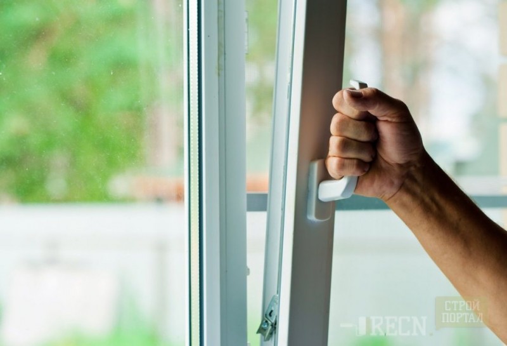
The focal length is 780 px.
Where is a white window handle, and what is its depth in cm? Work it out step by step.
Location: (327, 186)
Edge pixels: (316, 220), (359, 82)
Size in the image = sqrt((359 - 316)^2 + (220 - 82)^2) = 145 px
Physical size: about 16.5 cm
Distance = focal length * physical size / size in the image = 780 * 16.5 / 145 = 88.8 cm
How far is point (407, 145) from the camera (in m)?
0.913
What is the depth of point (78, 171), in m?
0.904
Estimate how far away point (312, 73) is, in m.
0.885
